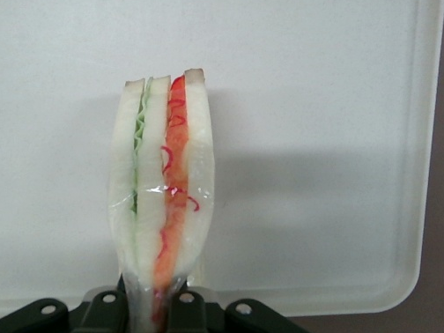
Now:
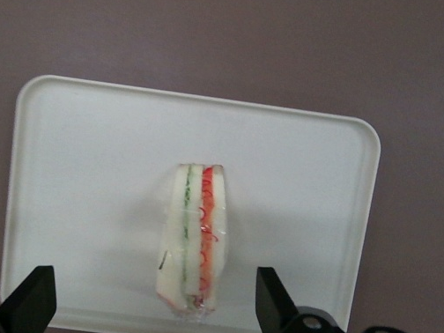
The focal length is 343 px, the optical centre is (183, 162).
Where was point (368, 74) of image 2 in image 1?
out of view
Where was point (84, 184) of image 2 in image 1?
[10, 130]
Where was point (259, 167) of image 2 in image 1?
[256, 56]
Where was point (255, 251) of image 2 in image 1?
[271, 181]
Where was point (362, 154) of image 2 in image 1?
[415, 3]
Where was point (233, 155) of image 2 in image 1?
[214, 45]
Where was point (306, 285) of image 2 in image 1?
[351, 216]
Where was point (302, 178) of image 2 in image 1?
[324, 60]
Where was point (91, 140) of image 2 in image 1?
[3, 64]
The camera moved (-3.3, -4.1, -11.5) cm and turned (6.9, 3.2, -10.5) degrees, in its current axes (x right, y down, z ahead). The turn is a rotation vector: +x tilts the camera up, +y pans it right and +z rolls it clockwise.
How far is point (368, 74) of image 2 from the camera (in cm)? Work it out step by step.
Match in image 1: out of view, so can't triangulate
Estimated depth ≈ 35.9 cm
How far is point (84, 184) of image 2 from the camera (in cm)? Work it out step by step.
Match in image 1: (10, 130)
Lens distortion: small
With the camera's turn undone = (10, 130) rotated by (-6.9, -3.2, 10.5) degrees = (-8, 137)
Shift in x = -8 − 84 = -92 px
Pixels from centre = -8 − 183 = -191 px
Depth = (focal length × move right − pixels from centre × move ahead) / shift = (343 × (-3.3) − (-191) × (-11.5)) / (-92) = (-1131.9 − 2196.5) / (-92) = -3328.4 / (-92) = 36.2 cm
